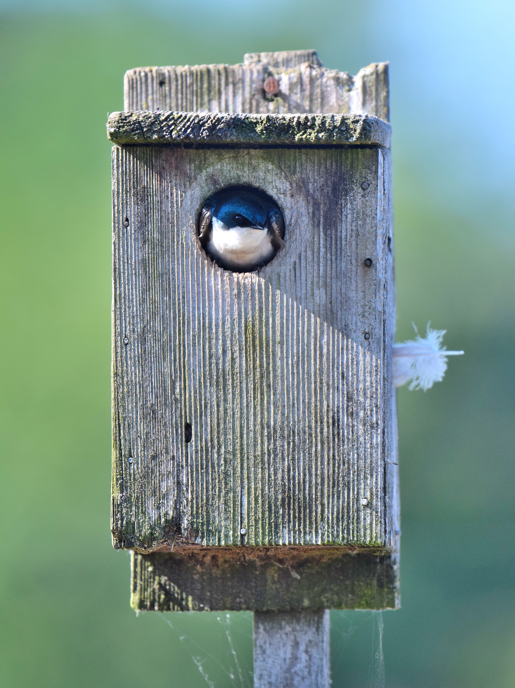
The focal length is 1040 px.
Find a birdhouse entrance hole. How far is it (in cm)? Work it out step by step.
Location: (241, 228)
Edges: (206, 198), (273, 257)
Size in pixels = √((273 − 206)² + (257 − 198)²) = 89 px
Actual size ≈ 4.0 cm
Depth = focal length × actual size / size in pixels = 1040 × 4.0 / 89 = 46.7 cm
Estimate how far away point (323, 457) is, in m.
0.460
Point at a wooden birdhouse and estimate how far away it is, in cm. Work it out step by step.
Location: (256, 336)
Edges: (251, 55), (260, 608)
Size in pixels = √((260 − 251)² + (608 − 55)²) = 553 px
Actual size ≈ 24.6 cm
Depth = focal length × actual size / size in pixels = 1040 × 24.6 / 553 = 46.3 cm
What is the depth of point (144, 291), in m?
0.463
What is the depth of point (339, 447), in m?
0.460
